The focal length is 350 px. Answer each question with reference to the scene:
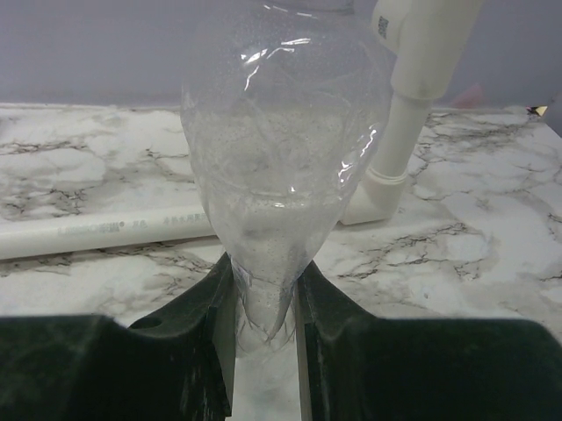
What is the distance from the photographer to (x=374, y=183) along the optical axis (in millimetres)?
256

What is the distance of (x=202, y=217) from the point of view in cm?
25.1

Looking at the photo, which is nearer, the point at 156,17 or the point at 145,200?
the point at 145,200

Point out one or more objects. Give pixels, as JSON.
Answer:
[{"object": "clear bottle", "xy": [281, 132]}]

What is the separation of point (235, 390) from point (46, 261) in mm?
169

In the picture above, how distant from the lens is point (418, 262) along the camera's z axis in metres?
0.26

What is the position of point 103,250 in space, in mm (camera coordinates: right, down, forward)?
(-137, 28, 259)

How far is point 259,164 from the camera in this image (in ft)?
0.42

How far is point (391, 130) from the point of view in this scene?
231 millimetres

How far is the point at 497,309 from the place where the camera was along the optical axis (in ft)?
0.78

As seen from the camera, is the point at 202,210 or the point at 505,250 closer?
the point at 202,210

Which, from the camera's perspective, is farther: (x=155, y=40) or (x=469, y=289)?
(x=155, y=40)

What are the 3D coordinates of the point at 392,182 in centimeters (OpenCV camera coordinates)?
(8.0, -2.2, 25.3)

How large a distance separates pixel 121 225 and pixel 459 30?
24.0 centimetres

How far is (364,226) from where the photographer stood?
286mm

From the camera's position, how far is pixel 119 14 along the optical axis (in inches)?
13.86

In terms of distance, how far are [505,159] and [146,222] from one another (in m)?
0.36

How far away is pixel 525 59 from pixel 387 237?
0.32 metres
